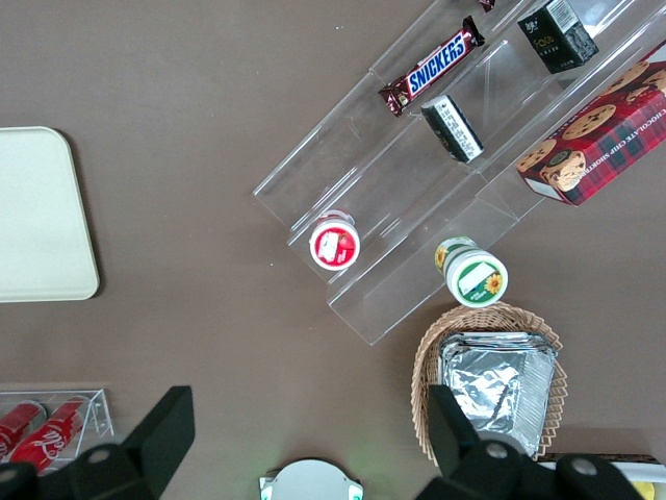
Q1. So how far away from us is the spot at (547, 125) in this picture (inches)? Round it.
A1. Estimated at 21 in.

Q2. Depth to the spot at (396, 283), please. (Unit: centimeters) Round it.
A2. I'd estimate 54 cm.

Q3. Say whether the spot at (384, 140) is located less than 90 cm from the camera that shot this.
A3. Yep

